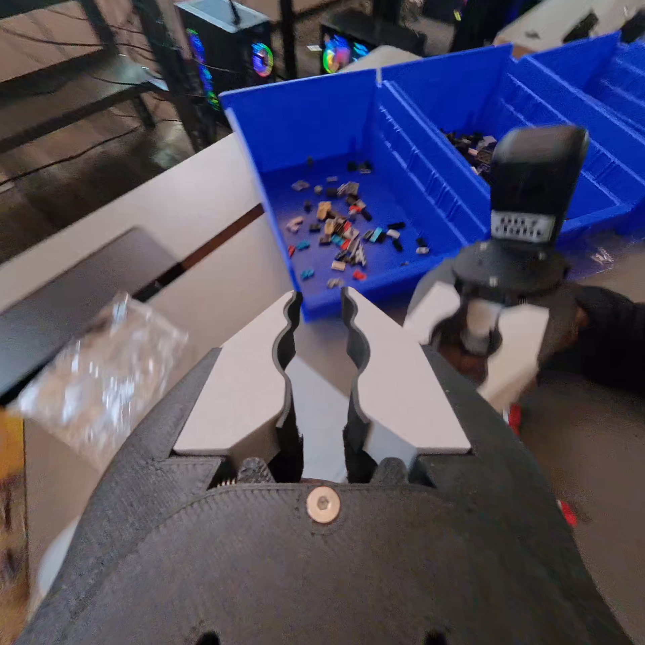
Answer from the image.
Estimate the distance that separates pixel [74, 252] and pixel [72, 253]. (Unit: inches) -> 0.1 inches
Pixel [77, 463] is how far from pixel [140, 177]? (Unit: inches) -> 71.1 inches
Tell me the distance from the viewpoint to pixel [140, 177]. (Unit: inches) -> 60.8 inches
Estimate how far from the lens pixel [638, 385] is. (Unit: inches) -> 10.1 inches
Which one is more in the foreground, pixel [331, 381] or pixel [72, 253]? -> Pixel [331, 381]
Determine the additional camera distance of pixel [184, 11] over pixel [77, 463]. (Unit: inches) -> 43.0 inches
